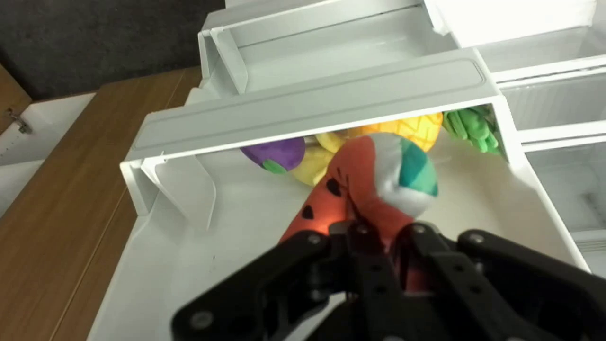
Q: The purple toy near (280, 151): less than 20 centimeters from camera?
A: No
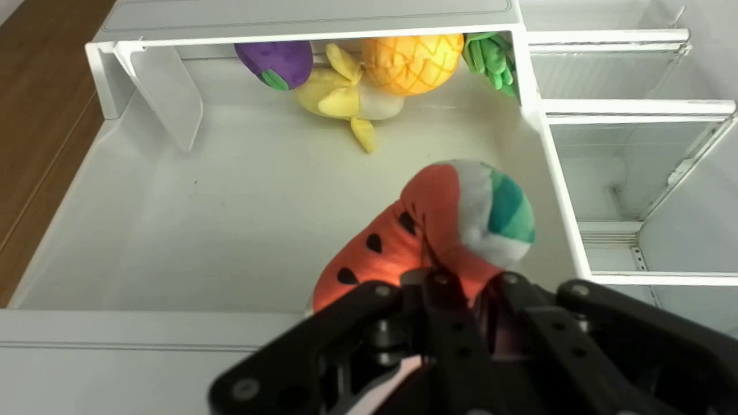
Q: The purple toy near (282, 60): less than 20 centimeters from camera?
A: No
